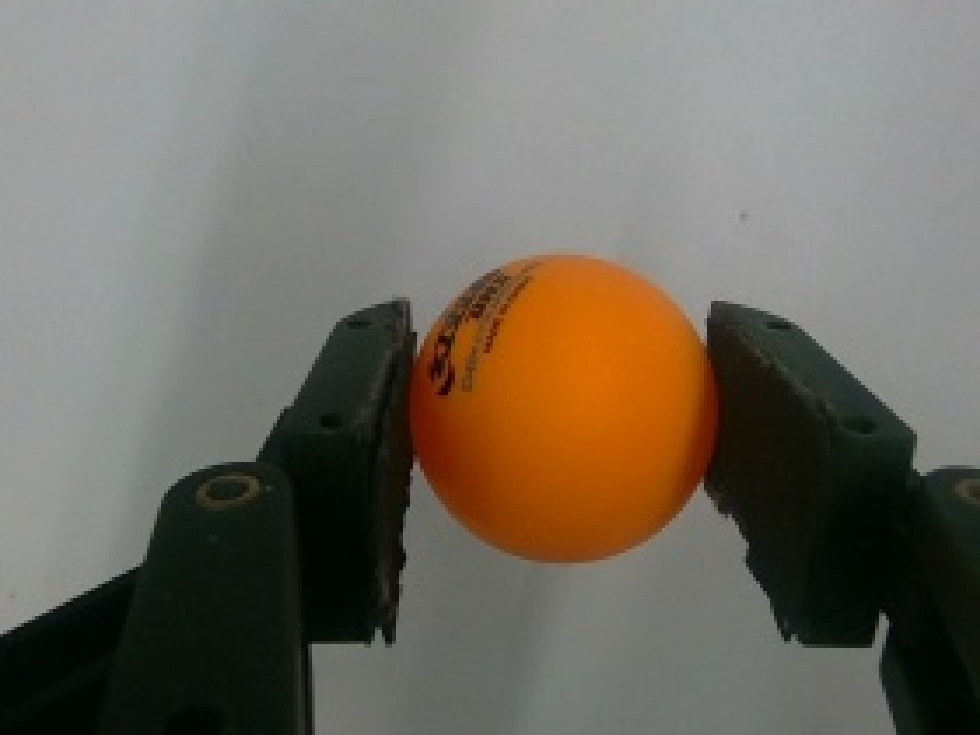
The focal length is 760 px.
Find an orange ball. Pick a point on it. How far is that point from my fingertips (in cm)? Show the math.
Where the fingertips would meet: pixel (558, 365), depth ≈ 11.4 cm
Orange ball: pixel (561, 383), depth ≈ 7.6 cm
Ahead = object depth - fingertip depth = 7.6 - 11.4 = -3.8 cm
Right of the fingertips ≈ -0.3 cm
Down from the fingertips ≈ -0.1 cm
Straight-line distance = sqrt(ahead^2 + right^2 + down^2) = sqrt((-3.8)^2 + (-0.3)^2 + (-0.1)^2) = 3.8 cm
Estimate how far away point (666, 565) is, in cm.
16.5
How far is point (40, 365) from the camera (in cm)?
19.3
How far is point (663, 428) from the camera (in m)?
0.08
